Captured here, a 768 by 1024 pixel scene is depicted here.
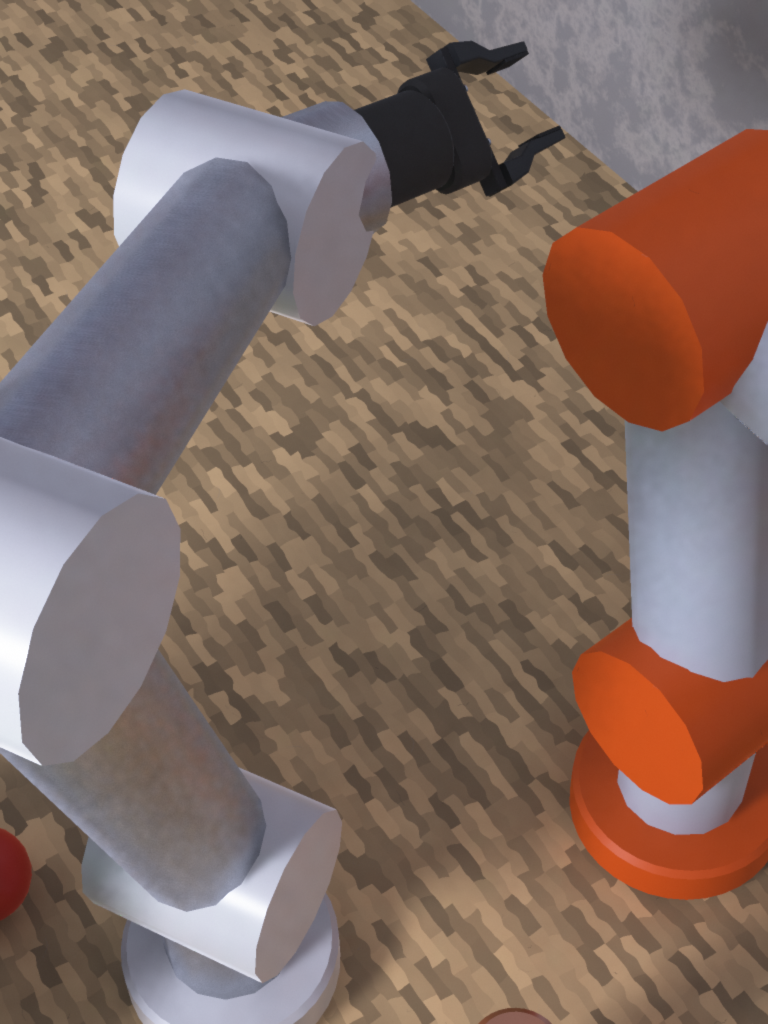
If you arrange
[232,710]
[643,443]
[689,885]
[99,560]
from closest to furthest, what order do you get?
[99,560] < [643,443] < [689,885] < [232,710]

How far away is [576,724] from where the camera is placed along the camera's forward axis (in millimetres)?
1165

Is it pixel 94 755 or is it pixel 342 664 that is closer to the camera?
pixel 94 755

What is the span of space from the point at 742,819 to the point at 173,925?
1.267 ft

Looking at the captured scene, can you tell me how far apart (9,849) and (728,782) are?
1.493 feet

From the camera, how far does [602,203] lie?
5.057 ft

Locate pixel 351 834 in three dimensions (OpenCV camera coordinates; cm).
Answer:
(-2.2, 21.7, 111.0)

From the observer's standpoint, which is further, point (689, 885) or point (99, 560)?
point (689, 885)

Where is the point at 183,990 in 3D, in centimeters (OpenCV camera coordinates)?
(-12.2, 29.0, 100.2)

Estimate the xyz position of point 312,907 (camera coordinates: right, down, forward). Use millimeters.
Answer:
(-42, 230, 962)

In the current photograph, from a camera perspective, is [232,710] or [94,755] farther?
[232,710]

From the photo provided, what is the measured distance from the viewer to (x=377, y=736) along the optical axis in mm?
1161

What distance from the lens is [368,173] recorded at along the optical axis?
912mm

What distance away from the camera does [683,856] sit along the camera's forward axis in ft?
3.466

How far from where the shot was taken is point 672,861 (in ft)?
3.459

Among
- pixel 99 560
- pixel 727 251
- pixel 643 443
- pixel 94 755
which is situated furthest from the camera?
pixel 643 443

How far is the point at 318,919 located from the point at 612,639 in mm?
257

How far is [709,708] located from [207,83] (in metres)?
0.987

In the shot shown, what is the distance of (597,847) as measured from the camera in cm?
107.8

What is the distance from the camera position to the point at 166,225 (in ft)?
2.596

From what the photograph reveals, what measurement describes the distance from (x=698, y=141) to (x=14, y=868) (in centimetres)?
84.5

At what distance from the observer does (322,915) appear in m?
1.033

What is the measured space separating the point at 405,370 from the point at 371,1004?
56.5 cm
